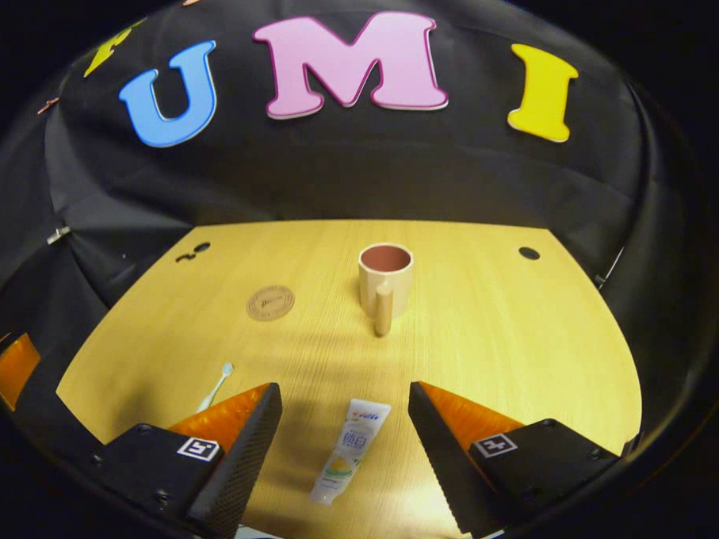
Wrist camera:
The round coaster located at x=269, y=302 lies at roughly 42.2 cm from the camera.
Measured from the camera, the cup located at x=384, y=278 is 32.8 cm away.
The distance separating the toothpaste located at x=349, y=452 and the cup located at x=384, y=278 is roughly 24.5 cm.
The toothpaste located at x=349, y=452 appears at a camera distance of 20.8 cm.
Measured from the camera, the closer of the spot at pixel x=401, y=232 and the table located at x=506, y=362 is the table located at x=506, y=362.
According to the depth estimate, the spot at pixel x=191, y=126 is 40.0 cm from the camera.
